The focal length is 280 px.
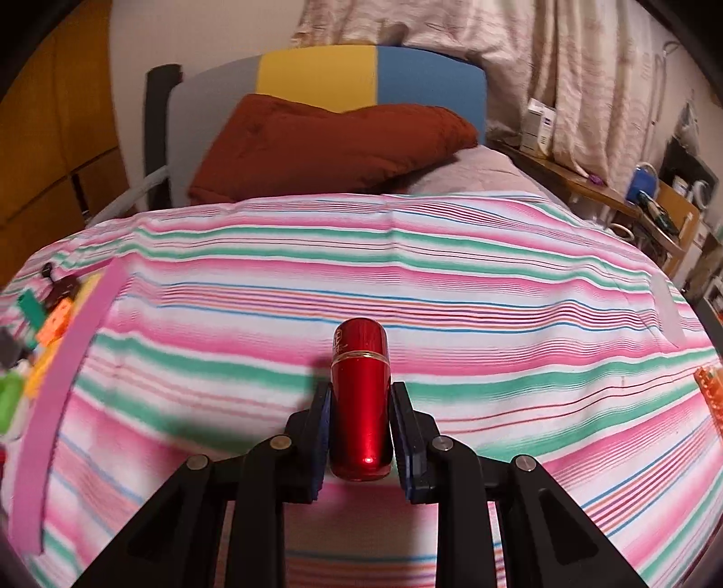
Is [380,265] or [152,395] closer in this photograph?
[152,395]

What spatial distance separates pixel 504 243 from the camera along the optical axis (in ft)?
0.963

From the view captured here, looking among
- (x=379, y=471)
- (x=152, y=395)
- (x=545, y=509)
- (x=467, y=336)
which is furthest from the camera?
(x=467, y=336)

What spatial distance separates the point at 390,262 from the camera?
252mm

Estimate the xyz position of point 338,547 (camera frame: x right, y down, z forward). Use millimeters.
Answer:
(-10, 105, 94)

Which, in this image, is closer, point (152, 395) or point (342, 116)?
point (152, 395)

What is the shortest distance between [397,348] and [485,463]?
11.5cm

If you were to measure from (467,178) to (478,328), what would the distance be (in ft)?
1.314

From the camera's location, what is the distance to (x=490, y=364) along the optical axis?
17.6 centimetres

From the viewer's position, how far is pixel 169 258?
255mm

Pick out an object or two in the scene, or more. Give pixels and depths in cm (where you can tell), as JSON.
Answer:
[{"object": "cluttered shelf", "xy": [633, 199]}, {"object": "red metallic cylinder", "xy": [360, 398], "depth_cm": 10.3}, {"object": "rust-coloured pillow", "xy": [326, 149], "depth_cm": 40.1}]

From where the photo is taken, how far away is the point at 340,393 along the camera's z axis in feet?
0.350

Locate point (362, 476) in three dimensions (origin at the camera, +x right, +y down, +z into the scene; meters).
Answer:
(0.001, 0.060, 0.092)

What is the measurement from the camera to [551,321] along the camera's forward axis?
205 millimetres

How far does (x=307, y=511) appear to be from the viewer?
0.350 ft

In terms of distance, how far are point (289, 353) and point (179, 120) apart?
3.414 ft

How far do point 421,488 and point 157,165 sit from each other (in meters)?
1.278

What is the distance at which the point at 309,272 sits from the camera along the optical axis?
0.775 feet
